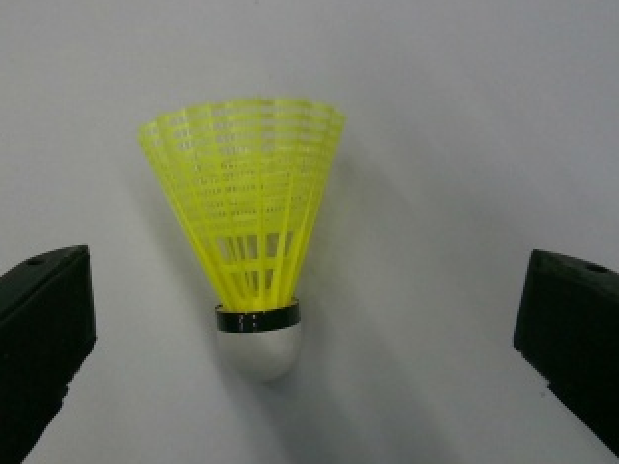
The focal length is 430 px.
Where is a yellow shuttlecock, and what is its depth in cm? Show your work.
Location: (253, 222)
Opposite edges: (241, 100), (241, 331)
Span in pixels = 331 - 100 = 231 px
Real span ~ 6.4 cm
Depth = focal length * real span / span in pixels = 430 * 6.4 / 231 = 11.9 cm
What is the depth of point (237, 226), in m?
0.120
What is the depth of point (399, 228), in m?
0.155
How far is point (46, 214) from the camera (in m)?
0.168
